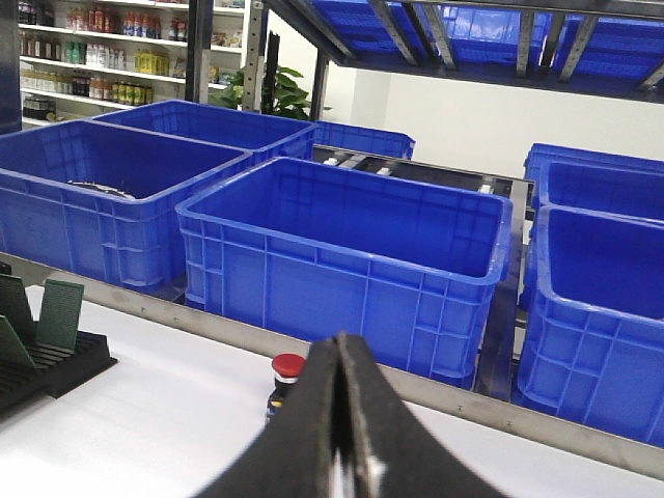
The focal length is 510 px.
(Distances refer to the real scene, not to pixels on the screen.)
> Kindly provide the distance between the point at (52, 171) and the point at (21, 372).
About 621 mm
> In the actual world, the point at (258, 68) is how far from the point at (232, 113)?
About 424 mm
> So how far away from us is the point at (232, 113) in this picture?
About 1212 mm
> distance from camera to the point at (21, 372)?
About 531 mm
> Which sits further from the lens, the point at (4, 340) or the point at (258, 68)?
The point at (258, 68)
